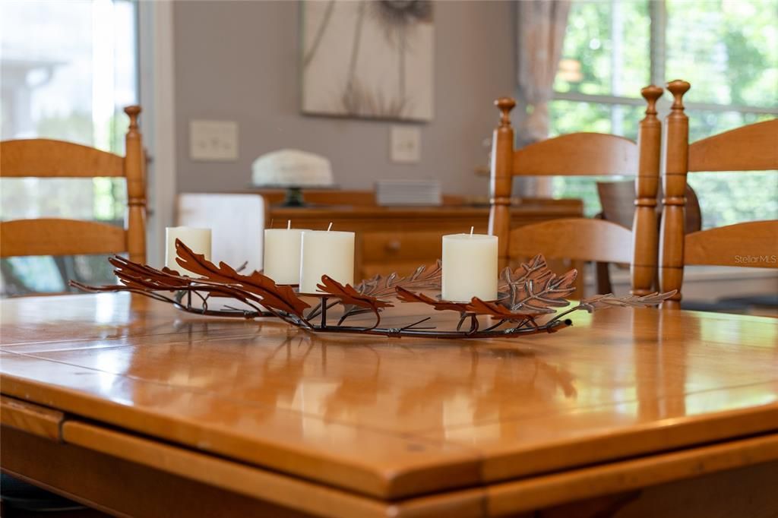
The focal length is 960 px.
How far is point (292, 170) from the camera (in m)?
3.14
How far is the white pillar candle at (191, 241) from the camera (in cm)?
131.1
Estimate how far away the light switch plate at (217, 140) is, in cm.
336.1
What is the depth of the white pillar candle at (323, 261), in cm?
110.9
